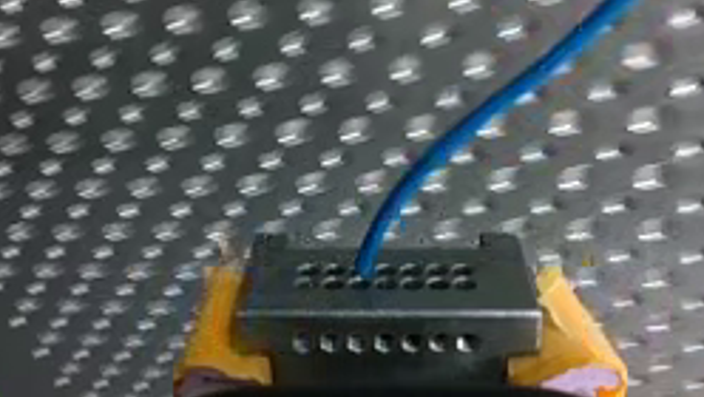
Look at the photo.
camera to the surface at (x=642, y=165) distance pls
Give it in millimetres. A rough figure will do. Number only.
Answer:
232
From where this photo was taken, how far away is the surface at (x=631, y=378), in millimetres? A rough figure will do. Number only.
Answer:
293
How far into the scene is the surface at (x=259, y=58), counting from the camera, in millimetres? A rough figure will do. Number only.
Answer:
238
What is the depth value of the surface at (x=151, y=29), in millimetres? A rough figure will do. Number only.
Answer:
240
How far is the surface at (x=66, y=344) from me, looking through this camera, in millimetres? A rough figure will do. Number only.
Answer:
366
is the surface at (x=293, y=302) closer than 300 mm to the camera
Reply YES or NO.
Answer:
YES.
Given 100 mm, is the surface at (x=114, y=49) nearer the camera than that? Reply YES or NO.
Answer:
NO.
